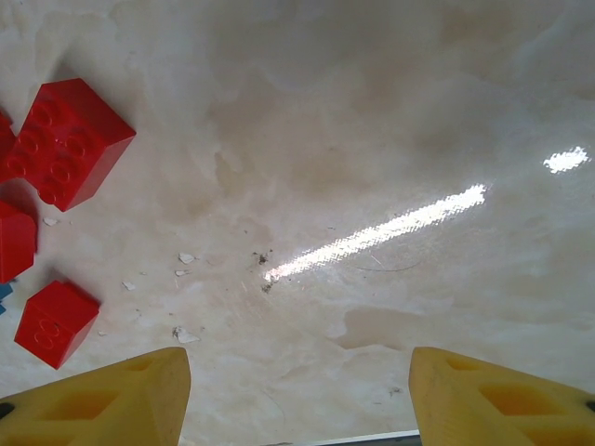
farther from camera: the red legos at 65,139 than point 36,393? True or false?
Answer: true
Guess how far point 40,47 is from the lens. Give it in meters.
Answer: 0.150 m
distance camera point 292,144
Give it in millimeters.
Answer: 142 mm
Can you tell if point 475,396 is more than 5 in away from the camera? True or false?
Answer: false
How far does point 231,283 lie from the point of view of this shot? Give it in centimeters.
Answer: 18.4 cm
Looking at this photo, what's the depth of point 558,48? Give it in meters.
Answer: 0.107 m
